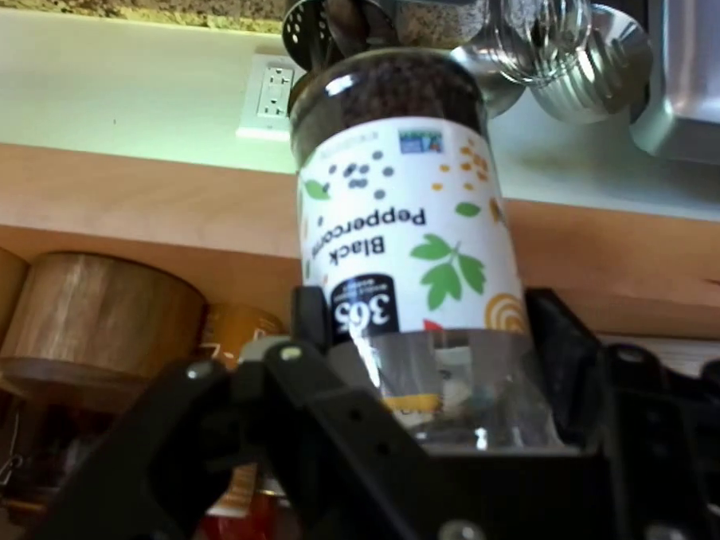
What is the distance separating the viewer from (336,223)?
15.8cm

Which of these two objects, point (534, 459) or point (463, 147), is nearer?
point (534, 459)

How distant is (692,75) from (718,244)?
31.2cm

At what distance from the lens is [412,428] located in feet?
0.442

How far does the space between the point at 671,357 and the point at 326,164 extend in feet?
0.722

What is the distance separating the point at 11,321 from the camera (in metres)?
0.291

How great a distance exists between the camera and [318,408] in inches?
3.80

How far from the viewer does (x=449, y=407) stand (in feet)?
0.446

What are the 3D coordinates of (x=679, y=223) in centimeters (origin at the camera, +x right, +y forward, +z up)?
(13.7, 26.3, 2.0)

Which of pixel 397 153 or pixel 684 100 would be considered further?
pixel 684 100

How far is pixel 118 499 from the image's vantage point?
8.1cm

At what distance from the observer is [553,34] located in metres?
0.512

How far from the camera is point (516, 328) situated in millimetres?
150

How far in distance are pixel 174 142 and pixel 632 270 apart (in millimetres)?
506

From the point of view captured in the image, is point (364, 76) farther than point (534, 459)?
Yes

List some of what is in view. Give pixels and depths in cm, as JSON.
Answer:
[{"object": "bottle", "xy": [416, 224], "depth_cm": 15.0}]

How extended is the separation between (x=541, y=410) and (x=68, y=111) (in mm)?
650

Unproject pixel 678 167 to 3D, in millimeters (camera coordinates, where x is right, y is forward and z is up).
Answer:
(333, 641, 108)
